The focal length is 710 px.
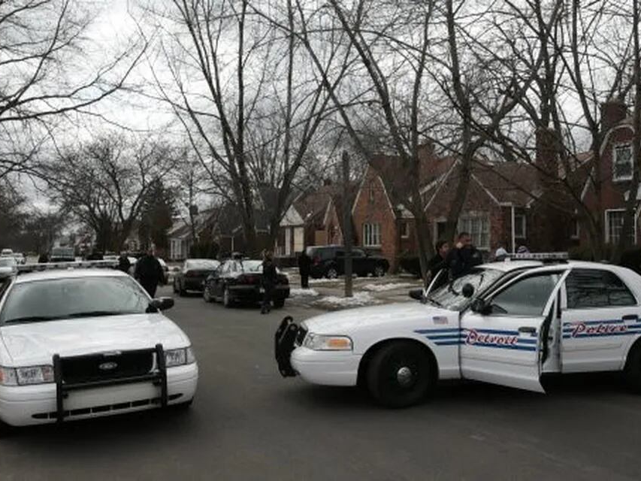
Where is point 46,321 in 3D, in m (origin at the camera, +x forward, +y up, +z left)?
(7.14, -0.81, 2.75)

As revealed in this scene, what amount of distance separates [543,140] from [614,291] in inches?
246

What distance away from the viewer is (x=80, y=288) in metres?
7.88

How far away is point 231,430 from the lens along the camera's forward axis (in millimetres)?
6519

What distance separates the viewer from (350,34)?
46.4ft

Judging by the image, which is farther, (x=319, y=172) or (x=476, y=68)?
(x=319, y=172)

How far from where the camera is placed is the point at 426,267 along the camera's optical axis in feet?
54.2

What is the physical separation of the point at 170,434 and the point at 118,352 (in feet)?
3.07

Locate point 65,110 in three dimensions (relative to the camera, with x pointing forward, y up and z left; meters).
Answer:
(19.83, 3.62, 7.13)

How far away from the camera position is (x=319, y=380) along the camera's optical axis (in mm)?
7200

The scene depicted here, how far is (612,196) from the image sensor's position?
30.3 m

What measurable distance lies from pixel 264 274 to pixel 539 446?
1372 cm

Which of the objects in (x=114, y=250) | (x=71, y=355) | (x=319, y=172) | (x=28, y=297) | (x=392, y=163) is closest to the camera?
(x=71, y=355)

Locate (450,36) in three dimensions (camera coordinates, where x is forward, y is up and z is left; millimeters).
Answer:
(13357, 3871, -2467)

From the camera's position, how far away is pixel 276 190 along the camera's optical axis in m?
33.9

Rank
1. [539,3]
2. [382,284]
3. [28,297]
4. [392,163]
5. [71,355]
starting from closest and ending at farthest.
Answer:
[71,355], [28,297], [539,3], [392,163], [382,284]

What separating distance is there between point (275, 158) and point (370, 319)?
26.2 meters

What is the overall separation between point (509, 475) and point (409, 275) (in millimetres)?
30634

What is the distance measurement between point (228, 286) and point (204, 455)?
49.1 feet

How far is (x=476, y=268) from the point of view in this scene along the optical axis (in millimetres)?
8569

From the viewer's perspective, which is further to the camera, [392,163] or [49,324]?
[392,163]

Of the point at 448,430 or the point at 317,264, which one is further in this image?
the point at 317,264

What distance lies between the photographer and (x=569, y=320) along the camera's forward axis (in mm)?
7373
